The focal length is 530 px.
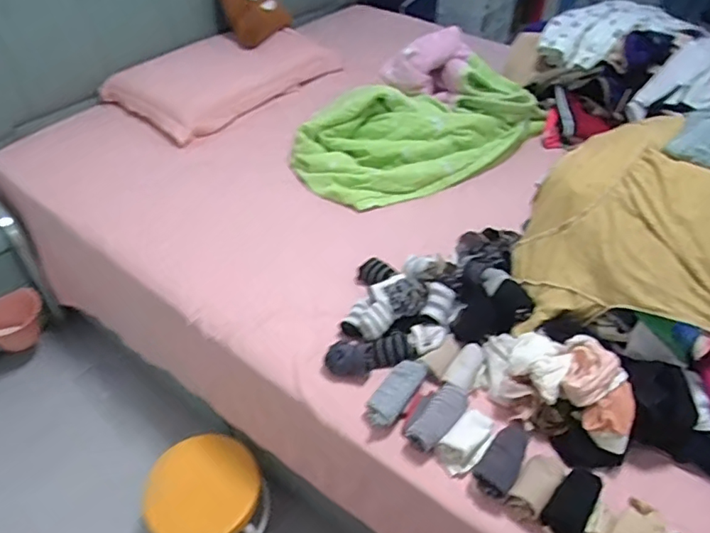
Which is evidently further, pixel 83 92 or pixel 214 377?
pixel 83 92

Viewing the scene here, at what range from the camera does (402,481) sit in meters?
0.910

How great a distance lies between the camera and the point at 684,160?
93.6 centimetres

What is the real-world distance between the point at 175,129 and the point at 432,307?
1039mm

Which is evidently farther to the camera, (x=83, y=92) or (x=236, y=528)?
(x=83, y=92)

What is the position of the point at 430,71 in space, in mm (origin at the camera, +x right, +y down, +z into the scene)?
(218, -563, 1541)

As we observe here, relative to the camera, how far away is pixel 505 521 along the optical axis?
32.75 inches

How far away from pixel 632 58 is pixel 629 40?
6.0cm

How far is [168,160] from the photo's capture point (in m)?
1.571

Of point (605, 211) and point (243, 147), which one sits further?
point (243, 147)

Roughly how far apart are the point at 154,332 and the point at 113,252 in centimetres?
22.0

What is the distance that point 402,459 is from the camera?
90.2cm

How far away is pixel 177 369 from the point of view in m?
1.367

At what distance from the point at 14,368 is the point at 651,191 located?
1.786 metres

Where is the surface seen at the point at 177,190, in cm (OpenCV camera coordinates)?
(-50.5, -21.7, 152.1)

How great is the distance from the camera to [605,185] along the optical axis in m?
0.982

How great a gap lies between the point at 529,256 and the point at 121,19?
151.2 cm

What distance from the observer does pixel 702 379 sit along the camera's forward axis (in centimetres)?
86.6

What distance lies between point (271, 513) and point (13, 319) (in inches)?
38.13

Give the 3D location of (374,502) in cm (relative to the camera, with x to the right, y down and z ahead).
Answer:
(3.7, 44.4, 100.7)

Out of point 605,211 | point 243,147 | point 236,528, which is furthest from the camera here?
point 243,147

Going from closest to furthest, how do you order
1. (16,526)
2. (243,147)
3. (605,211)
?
(605,211) → (16,526) → (243,147)

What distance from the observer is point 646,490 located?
877mm
